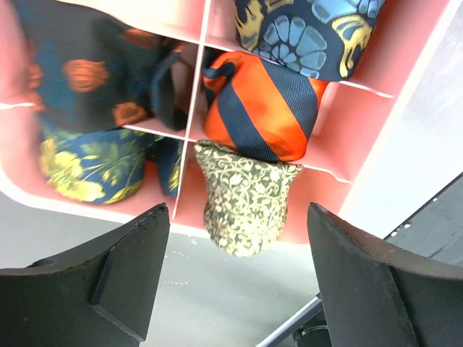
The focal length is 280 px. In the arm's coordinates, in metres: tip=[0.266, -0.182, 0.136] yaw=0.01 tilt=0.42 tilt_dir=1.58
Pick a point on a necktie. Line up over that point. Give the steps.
Necktie: pixel (262, 104)
Going straight down, the gripper lands at: (237, 185)
Offset right in the image ≈ 0.015 m
Offset up in the image ≈ 0.045 m
Image right, in the arm's axes = (cos(yaw), sin(yaw)) = (cos(0.01), sin(0.01)) = (1.000, 0.010)
Image up, in the arm's axes = (-sin(yaw), cos(yaw)) = (-0.010, 1.000)
Move = offset right × image right + offset up × image up = 0.015 × (1.000, 0.010) + 0.045 × (-0.010, 1.000) = (0.015, 0.045) m
Target = tip + move = (0.266, -0.182) + (0.015, 0.045) = (0.281, -0.137) m
Distance to move = √(0.015² + 0.045²) = 0.047 m
Already lined up (within 0.02 m)? 0.047 ≥ 0.02, so no
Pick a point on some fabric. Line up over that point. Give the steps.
Fabric: pixel (317, 37)
Going straight down, the gripper lands at: (237, 185)
Offset right in the image ≈ 0.044 m
Offset up in the image ≈ 0.082 m
Image right, in the arm's axes = (cos(yaw), sin(yaw)) = (cos(0.01), sin(0.01)) = (1.000, 0.010)
Image up, in the arm's axes = (-sin(yaw), cos(yaw)) = (-0.010, 1.000)
Move = offset right × image right + offset up × image up = 0.044 × (1.000, 0.010) + 0.082 × (-0.010, 1.000) = (0.043, 0.082) m
Target = tip + move = (0.266, -0.182) + (0.043, 0.082) = (0.309, -0.100) m
Distance to move = √(0.043² + 0.082²) = 0.093 m
Already lined up (within 0.02 m)? 0.093 ≥ 0.02, so no
